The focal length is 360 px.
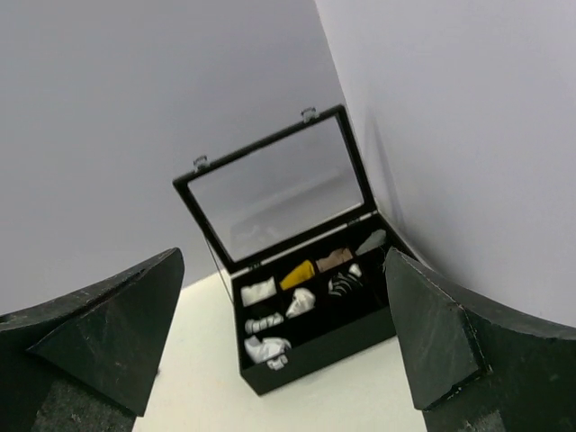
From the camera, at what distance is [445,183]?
20.79 inches

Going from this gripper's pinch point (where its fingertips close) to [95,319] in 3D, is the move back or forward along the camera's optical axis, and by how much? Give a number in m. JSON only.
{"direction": "back", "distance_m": 0.063}

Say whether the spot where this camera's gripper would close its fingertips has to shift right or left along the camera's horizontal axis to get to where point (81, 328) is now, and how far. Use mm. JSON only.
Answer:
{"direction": "left", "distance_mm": 44}

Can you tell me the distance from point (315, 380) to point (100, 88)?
2.159 ft

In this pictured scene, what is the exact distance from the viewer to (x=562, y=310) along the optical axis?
0.39 metres

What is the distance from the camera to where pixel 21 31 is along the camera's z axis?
1.944ft

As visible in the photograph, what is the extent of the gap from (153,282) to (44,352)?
5.1cm

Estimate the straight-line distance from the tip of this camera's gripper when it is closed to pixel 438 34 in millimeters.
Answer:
354

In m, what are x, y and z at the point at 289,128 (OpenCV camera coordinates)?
(-0.011, -0.162, 0.668)

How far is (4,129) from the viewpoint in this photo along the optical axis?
652 millimetres

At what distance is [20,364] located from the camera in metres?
0.06

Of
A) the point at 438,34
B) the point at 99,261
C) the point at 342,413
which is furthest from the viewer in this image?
the point at 99,261

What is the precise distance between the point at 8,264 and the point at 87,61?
0.49 m

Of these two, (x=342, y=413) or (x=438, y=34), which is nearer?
(x=438, y=34)

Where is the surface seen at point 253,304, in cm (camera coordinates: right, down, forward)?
(-8.5, 18.3, 71.6)

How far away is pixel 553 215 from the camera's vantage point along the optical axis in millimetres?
341

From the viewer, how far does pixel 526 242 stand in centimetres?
40.1

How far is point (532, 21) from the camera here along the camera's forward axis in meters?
0.27

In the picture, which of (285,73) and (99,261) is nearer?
(285,73)

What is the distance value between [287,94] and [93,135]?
0.40m

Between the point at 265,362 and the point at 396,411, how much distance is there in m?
0.21

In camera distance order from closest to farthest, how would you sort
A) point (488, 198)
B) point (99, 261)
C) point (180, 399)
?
point (488, 198), point (180, 399), point (99, 261)

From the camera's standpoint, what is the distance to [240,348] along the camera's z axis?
0.62 meters

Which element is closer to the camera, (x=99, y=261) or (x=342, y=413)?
(x=342, y=413)

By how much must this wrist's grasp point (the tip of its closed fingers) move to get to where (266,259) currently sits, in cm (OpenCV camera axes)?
(-5.7, 8.1, 62.8)

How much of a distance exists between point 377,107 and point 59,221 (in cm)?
70.5

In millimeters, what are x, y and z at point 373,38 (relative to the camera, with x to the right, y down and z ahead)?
(118, -264, 528)
